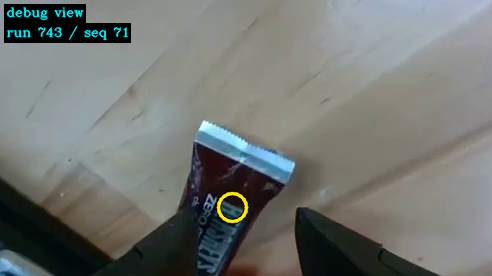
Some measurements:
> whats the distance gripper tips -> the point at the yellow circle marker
0.4 inches.
